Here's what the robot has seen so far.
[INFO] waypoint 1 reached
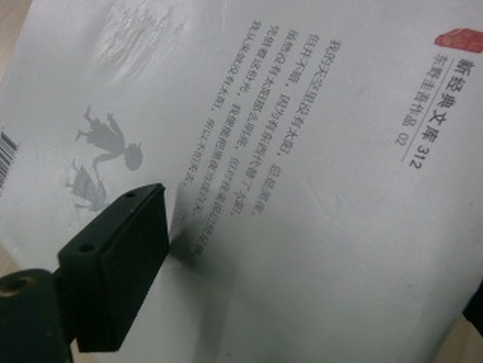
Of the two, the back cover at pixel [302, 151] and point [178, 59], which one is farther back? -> Point [178, 59]
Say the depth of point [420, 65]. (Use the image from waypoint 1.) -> 0.069 m
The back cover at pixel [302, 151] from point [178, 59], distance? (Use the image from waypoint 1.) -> 0.052 m
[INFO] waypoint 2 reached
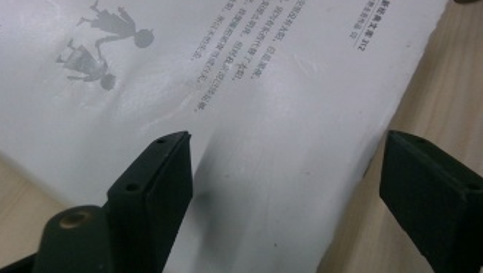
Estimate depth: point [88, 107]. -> 0.146 m
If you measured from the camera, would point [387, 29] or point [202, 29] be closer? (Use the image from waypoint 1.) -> Point [387, 29]
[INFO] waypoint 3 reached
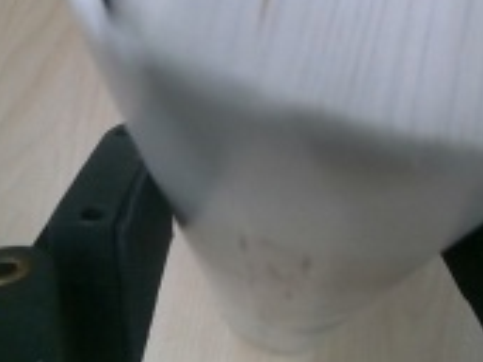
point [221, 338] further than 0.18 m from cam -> Yes
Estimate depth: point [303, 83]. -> 0.063 m
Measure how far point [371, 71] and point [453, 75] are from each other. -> 0.009 m
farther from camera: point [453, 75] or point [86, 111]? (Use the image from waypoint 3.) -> Point [86, 111]
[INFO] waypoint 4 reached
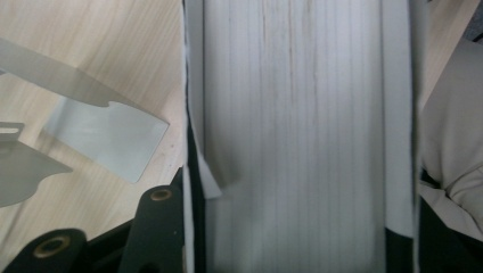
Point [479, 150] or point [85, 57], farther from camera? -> Point [479, 150]
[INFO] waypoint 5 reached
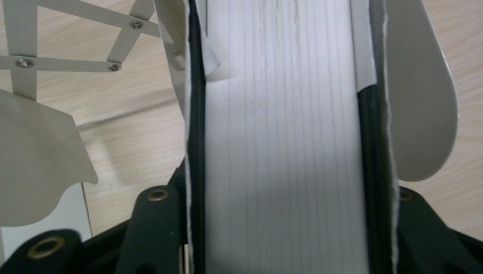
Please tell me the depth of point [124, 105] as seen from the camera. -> 0.262 m
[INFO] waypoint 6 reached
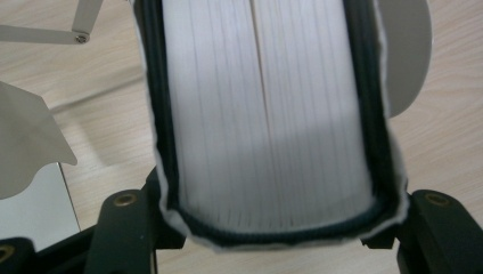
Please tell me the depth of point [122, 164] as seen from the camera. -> 0.241 m
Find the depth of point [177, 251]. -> 0.233 m
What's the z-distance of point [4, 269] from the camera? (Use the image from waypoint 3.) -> 0.068 m
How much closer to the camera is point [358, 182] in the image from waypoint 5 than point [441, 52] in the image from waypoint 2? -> 0.088 m
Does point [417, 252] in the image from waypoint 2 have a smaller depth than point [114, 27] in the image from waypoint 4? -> Yes
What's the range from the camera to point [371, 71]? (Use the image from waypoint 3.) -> 0.063 m
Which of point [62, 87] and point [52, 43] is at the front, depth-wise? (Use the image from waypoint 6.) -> Point [52, 43]
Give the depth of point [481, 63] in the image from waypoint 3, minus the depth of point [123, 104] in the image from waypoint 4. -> -0.230 m
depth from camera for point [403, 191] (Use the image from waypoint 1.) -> 0.067 m
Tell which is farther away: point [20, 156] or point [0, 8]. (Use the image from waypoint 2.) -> Point [0, 8]
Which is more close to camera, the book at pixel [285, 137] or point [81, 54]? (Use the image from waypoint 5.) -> The book at pixel [285, 137]
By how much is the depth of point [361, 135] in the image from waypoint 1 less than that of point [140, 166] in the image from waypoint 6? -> 0.168 m
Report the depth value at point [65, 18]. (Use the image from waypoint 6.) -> 0.256 m
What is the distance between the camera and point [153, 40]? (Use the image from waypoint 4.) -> 0.292 m
